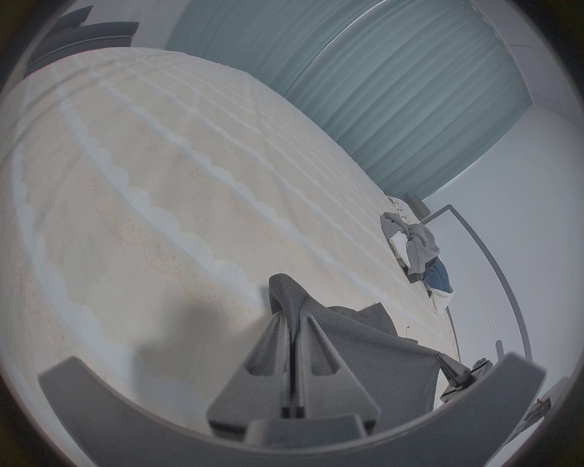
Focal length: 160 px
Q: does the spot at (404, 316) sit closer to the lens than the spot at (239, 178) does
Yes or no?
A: no
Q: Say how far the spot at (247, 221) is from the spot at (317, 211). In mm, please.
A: 117
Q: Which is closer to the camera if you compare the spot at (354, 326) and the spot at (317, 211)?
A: spot at (354, 326)
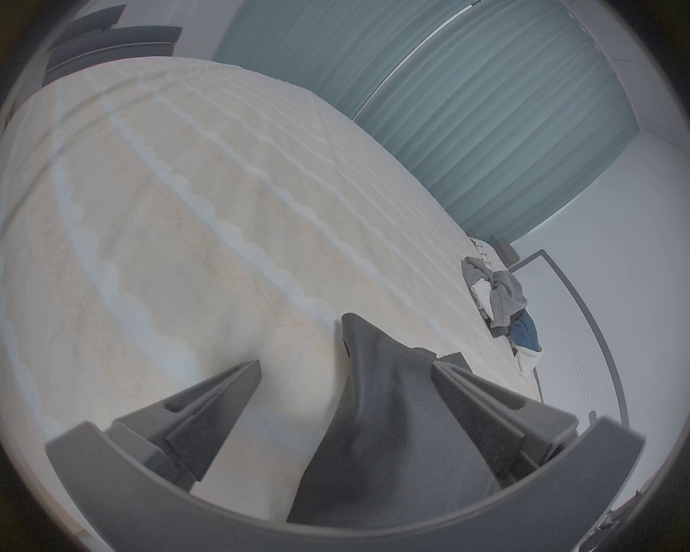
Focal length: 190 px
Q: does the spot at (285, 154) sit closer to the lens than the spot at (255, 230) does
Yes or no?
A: no
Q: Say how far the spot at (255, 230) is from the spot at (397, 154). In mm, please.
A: 1464
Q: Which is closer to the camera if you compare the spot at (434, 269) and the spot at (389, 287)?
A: spot at (389, 287)
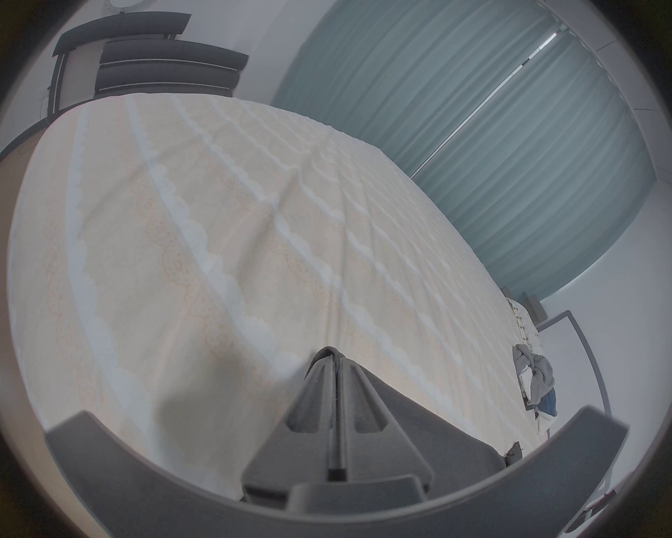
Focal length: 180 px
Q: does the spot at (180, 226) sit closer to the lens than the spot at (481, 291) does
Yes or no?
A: yes
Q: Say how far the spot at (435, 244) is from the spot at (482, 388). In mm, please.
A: 335
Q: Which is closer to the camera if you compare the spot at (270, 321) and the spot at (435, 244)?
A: spot at (270, 321)
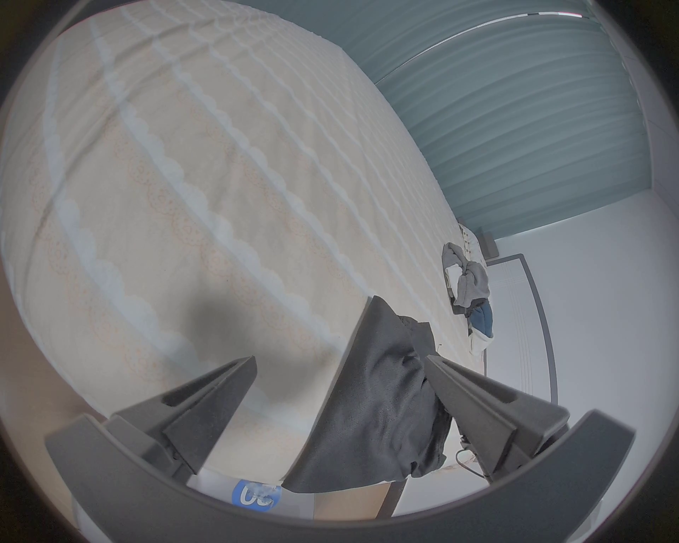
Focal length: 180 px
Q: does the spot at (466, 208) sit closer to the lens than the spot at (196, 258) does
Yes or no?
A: no
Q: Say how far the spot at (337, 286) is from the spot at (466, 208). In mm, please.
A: 1767
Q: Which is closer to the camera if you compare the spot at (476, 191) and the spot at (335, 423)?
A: spot at (335, 423)
